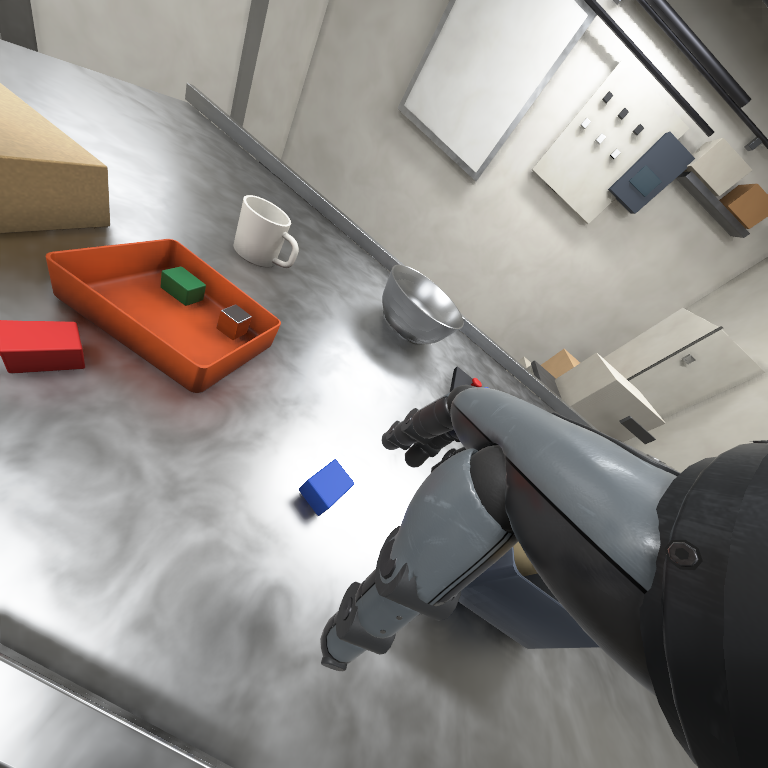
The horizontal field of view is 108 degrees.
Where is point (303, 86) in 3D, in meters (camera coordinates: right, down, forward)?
(-0.816, -3.015, 2.781)

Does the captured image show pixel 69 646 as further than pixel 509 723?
No

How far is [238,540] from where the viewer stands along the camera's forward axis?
0.826 feet

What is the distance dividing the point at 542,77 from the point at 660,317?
252.6 cm

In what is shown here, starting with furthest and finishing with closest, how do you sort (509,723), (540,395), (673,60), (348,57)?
(348,57)
(673,60)
(540,395)
(509,723)

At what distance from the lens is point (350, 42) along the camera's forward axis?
2516 mm

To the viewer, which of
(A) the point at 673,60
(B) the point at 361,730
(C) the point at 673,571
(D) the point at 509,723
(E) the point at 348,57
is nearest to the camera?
(C) the point at 673,571

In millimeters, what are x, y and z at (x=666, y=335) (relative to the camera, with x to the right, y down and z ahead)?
(2249, -386, 2185)

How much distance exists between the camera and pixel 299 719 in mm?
207

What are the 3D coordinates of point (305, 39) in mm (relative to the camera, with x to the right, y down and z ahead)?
(-708, -3106, 2474)

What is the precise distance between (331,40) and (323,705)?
417.9 centimetres

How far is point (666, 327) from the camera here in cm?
223.4

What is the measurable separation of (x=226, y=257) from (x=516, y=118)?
3.19 meters

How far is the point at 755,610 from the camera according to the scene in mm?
30

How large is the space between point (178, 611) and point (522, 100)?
3.59m

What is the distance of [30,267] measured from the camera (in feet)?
0.96

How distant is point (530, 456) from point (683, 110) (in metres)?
3.82

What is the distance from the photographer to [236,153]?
787mm

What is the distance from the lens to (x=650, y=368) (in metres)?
2.13

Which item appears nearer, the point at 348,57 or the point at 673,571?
the point at 673,571

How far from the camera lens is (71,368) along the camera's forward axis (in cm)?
25.7

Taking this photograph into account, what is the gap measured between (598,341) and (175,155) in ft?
12.97

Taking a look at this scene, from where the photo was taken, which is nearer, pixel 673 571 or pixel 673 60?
pixel 673 571
